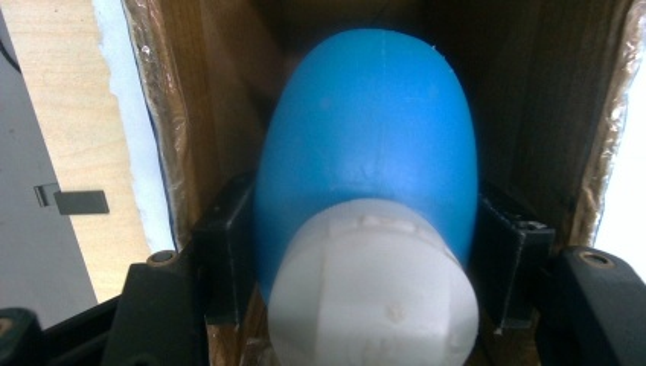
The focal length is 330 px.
| sensor-to-point at (243,96) distance (metres) | 0.13 |
| nearest pick (the point at (25,20), the point at (617,90)) | point at (617,90) |
| which nearer the point at (214,101) vs the point at (399,44) | point at (399,44) |
